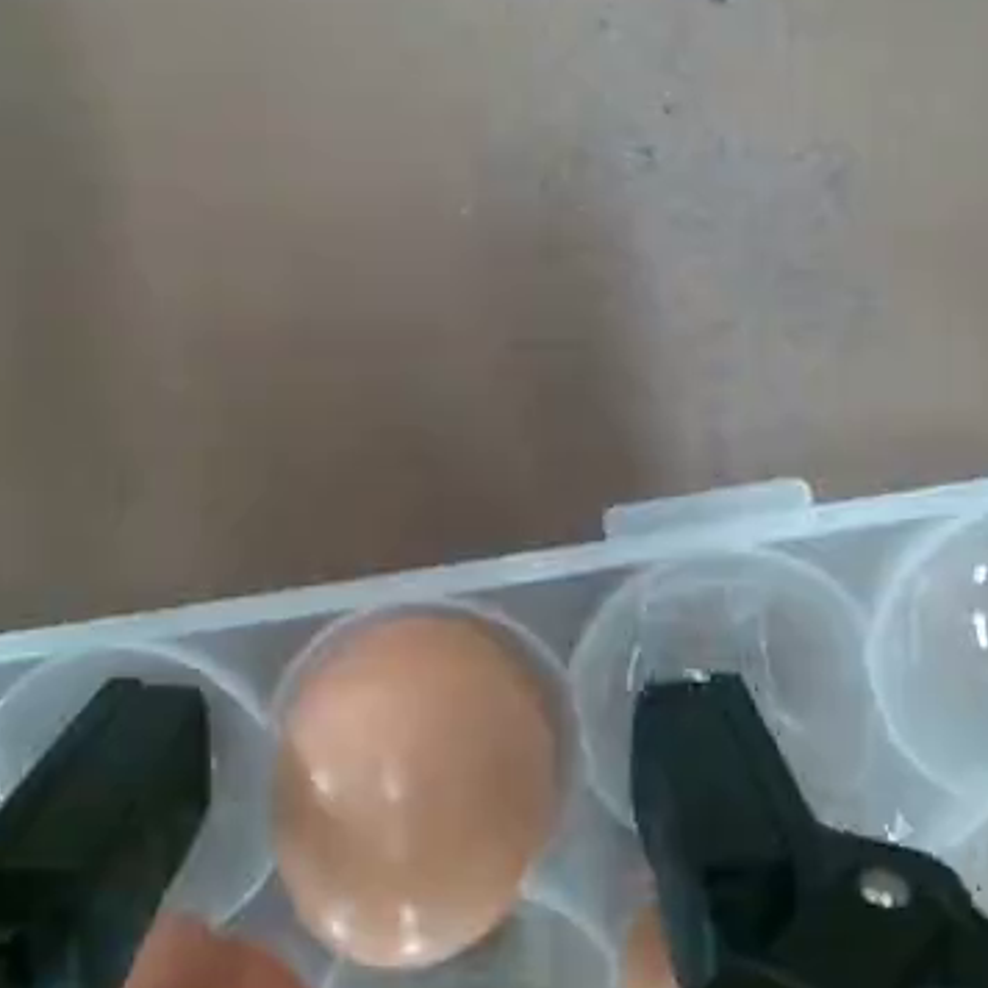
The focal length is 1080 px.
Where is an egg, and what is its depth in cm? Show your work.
Location: (417, 789)
Opposite edges: (417, 614), (417, 967)
Size in the image = 967 - 614 = 353 px
Actual size ≈ 4.7 cm
Depth = focal length * actual size / size in the image = 1080 * 4.7 / 353 = 14.4 cm
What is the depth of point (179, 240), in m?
0.19
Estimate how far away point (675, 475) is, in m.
0.19
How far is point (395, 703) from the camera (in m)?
0.15
